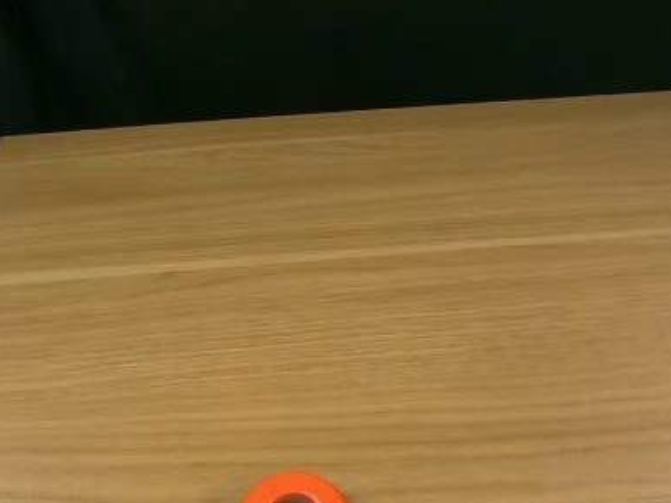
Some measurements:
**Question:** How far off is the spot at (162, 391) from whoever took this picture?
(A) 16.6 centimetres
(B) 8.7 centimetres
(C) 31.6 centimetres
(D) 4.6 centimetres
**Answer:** C

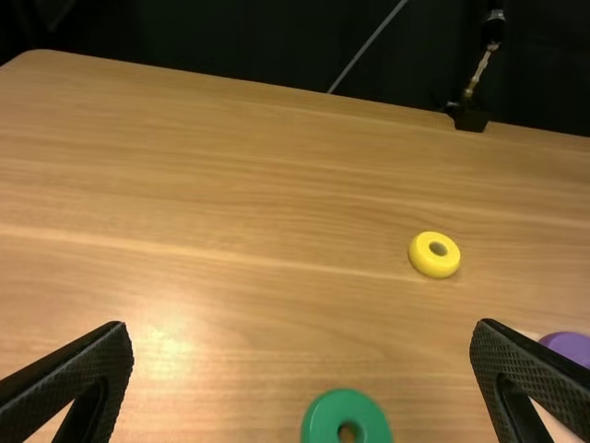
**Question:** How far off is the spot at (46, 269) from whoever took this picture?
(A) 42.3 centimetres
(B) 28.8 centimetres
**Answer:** B

